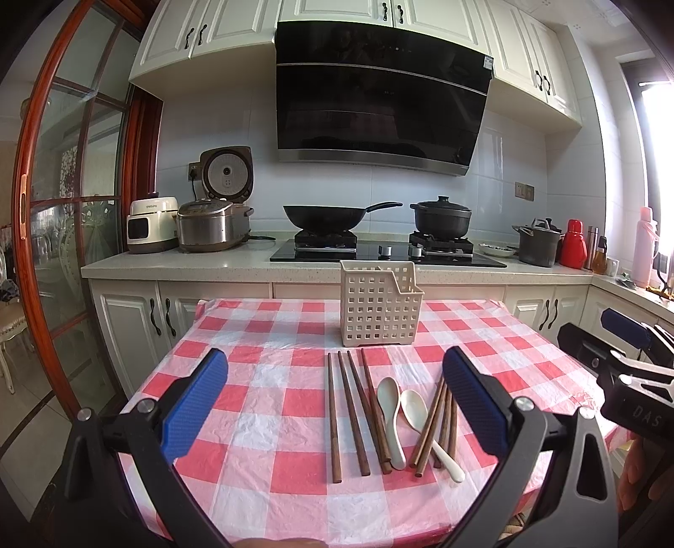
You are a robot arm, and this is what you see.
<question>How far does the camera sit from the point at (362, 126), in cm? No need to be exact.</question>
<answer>Estimated at 96cm.</answer>
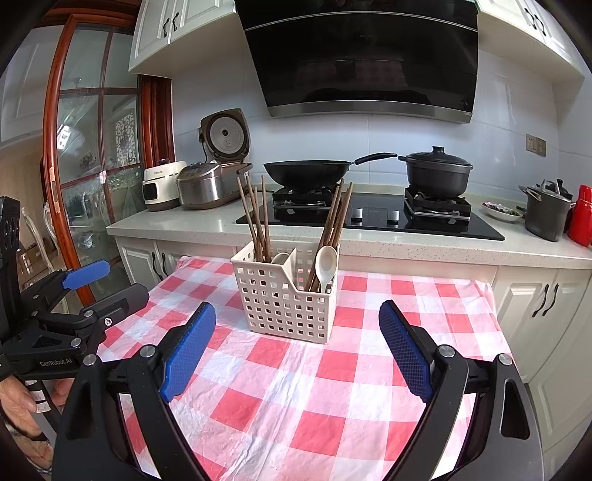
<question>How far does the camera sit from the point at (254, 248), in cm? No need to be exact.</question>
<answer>Estimated at 39cm.</answer>
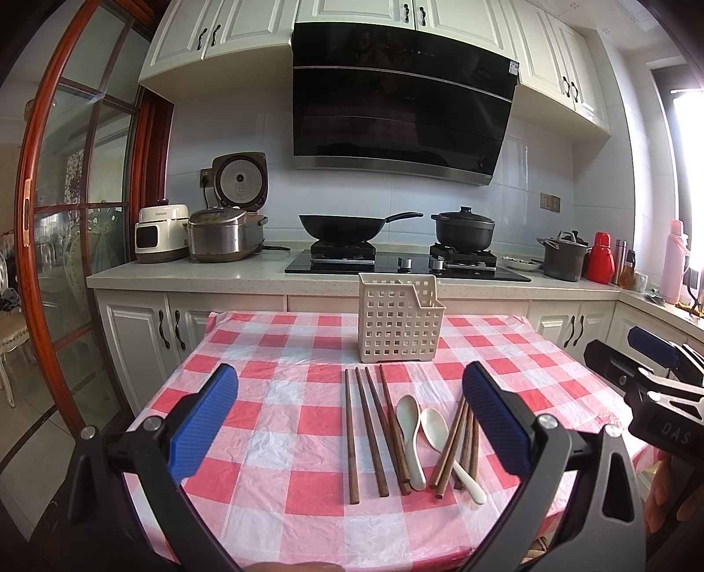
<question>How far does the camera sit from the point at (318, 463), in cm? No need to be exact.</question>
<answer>Estimated at 26cm.</answer>
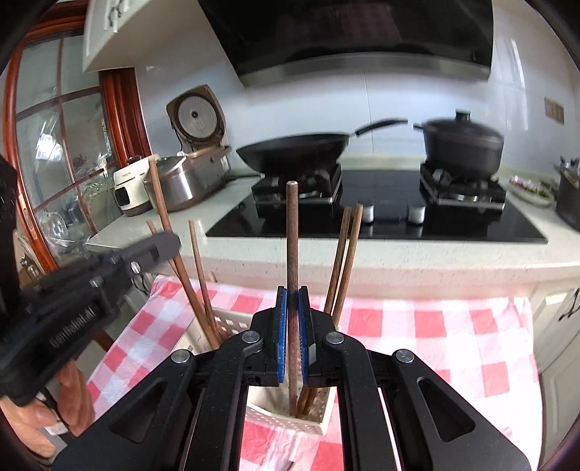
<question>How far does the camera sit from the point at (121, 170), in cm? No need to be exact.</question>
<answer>Estimated at 71cm.</answer>
